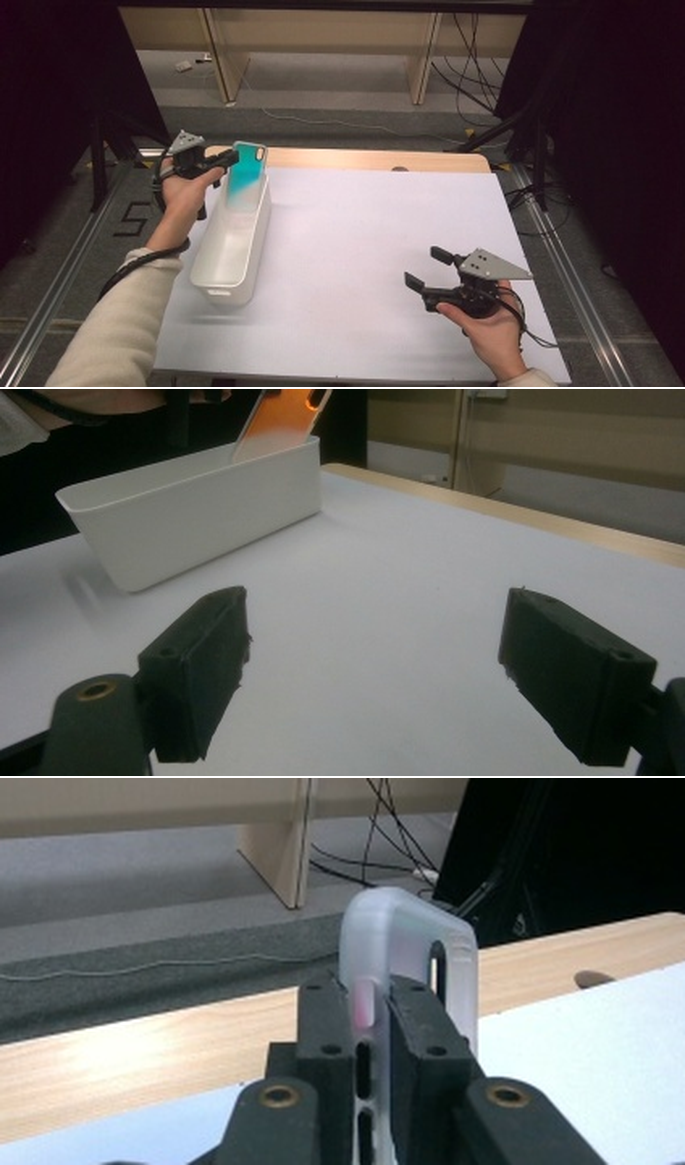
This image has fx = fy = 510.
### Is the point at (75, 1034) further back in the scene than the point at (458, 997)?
Yes

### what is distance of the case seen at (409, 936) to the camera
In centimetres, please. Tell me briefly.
13.3cm from the camera.

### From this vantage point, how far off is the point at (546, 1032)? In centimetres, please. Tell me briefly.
About 37.6cm.

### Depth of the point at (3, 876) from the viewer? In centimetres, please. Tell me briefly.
Somewhere near 171.6cm.

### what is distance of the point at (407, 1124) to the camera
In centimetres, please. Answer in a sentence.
It's roughly 8.3cm from the lens.

